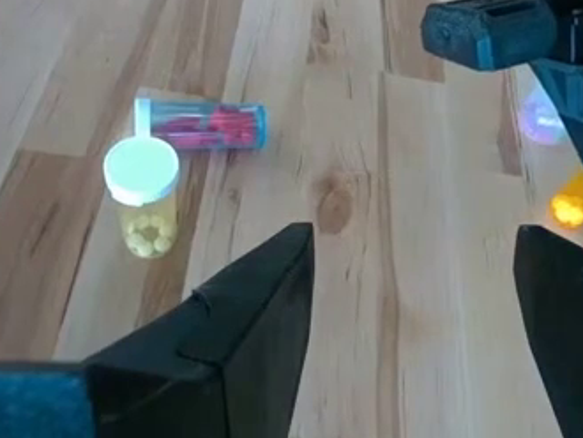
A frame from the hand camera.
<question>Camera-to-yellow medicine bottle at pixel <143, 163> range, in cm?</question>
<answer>21.6 centimetres</answer>
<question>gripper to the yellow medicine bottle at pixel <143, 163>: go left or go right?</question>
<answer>left</answer>
